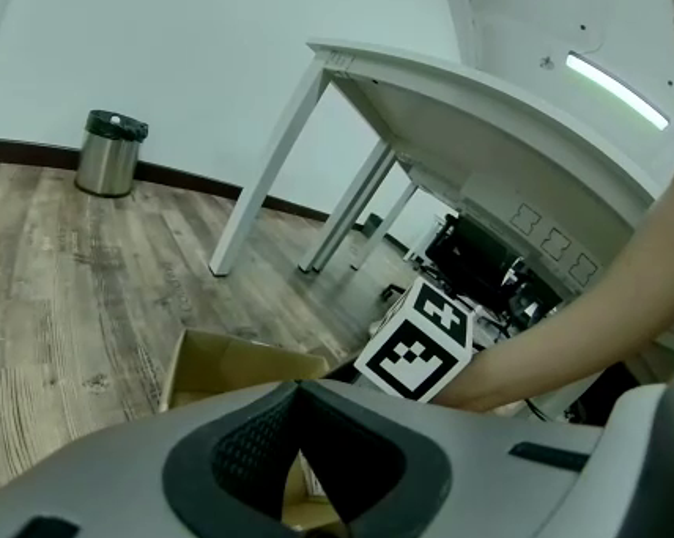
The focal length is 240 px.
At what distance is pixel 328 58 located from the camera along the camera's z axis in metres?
0.477

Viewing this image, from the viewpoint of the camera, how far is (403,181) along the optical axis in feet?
9.980

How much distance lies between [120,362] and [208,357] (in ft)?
0.619

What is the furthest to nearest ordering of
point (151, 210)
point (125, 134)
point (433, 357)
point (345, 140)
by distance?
point (345, 140)
point (151, 210)
point (125, 134)
point (433, 357)

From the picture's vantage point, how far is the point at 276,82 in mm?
1078

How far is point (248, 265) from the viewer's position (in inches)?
35.15

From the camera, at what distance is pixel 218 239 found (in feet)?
2.951

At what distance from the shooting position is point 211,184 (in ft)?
3.968

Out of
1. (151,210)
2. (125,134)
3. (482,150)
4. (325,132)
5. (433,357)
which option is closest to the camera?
(433,357)

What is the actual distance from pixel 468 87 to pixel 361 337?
873 mm

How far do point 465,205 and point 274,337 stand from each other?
0.828 meters

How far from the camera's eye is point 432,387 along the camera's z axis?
169 mm

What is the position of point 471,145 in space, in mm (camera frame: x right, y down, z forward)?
(331, -291, 518)

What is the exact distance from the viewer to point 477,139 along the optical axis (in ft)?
1.515

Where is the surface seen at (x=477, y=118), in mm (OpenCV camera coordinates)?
(253, -256, 358)

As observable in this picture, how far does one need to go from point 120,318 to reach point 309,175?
5.391ft

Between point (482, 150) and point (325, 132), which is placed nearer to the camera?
point (482, 150)

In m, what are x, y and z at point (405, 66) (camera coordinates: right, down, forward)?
(0.151, -0.394, 0.390)

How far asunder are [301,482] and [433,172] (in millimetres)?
1039

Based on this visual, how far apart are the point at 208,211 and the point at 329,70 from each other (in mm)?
869

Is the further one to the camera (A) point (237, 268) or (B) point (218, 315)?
(A) point (237, 268)

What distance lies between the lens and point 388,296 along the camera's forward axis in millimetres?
1596
